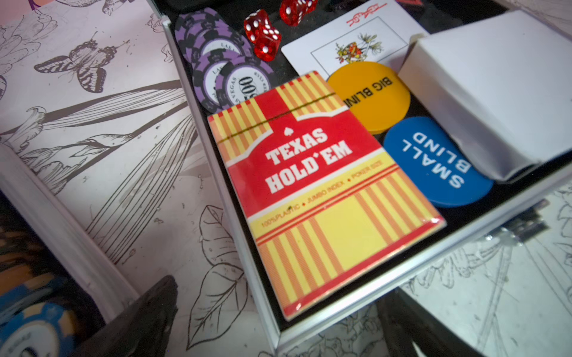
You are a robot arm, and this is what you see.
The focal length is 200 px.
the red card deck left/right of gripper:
right
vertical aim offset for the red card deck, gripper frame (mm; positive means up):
46
